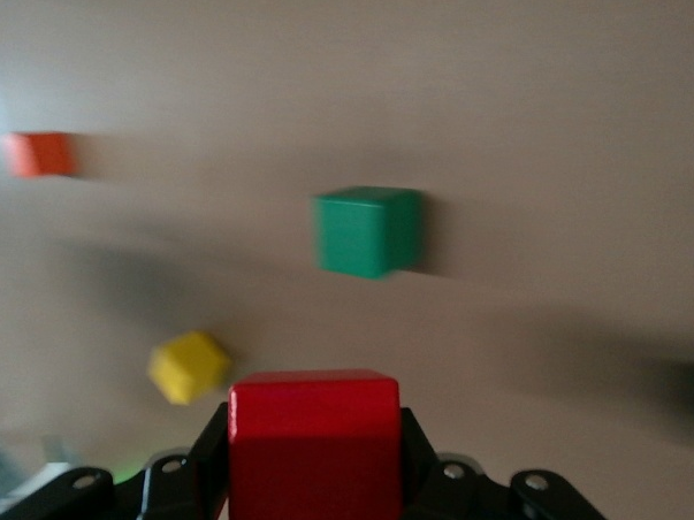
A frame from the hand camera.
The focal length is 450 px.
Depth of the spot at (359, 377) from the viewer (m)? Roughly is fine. around 0.14 m
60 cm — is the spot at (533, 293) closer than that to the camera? yes
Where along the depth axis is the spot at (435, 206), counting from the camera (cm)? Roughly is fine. around 29 cm
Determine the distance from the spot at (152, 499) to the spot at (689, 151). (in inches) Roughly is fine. around 10 in
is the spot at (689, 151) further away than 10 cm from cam yes
